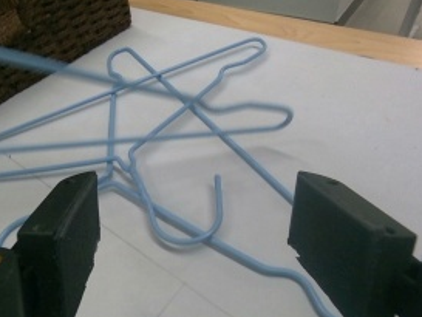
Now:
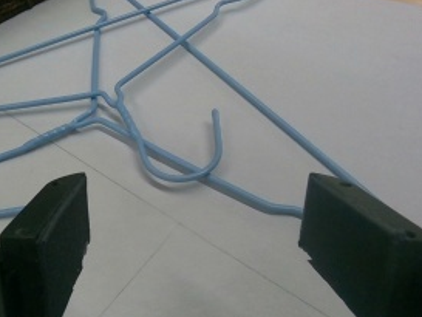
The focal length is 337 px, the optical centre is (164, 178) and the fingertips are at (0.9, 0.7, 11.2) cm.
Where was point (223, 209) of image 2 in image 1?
[224, 271]
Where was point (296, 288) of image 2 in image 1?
out of view
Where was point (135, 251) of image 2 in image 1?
[144, 309]
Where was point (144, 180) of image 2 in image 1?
[153, 241]
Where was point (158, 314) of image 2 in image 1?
out of view
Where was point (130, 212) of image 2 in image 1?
[141, 272]
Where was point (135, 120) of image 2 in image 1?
[146, 184]
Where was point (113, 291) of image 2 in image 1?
out of view
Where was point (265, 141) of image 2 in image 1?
[263, 204]
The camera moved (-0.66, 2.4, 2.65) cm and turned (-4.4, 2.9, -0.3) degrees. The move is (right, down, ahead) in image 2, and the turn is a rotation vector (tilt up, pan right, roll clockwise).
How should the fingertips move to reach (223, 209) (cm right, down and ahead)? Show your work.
In image 1: (224, 271)
Lens distortion: small
Corrected for the turn = (224, 271) rotated by (4.4, -2.9, 0.3) degrees = (205, 243)
Disparity in y = 243 - 209 = 34 px
Pixels from centre = 243 - 178 = 65 px
Depth = (focal length * move down - pixels from centre * move ahead) / disparity = (337 * 2.4 - 65 * 2.65) / 34 = (808.8 - 172.25) / 34 = 636.55 / 34 = 18.7 cm
Right of the camera = (x - centre x) * depth / focal length = (223 - 164) * 18.7 / 337 = 3.3 cm
Down from the camera = (y - centre y) * depth / focal length = (209 - 178) * 18.7 / 337 = 1.7 cm
From the fingertips = (right, down, depth) - fingertips = (3.3, 1.7, 18.7) - (0.9, 0.7, 11.2) = (2.4, 1.0, 7.5) cm
Between the fingers? no
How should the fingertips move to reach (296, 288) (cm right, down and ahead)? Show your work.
In image 1: out of view, so can't triangulate
Depth by eye ~ 15.5 cm
Right of the camera = (x - centre x) * depth / focal length = (296 - 164) * 15.5 / 337 = 6.1 cm
Down from the camera = (y - centre y) * depth / focal length = (288 - 178) * 15.5 / 337 = 5.1 cm
From the fingertips = (right, down, depth) - fingertips = (6.1, 5.1, 15.5) - (0.9, 0.7, 11.2) = (5.2, 4.4, 4.3) cm
Between the fingers? no
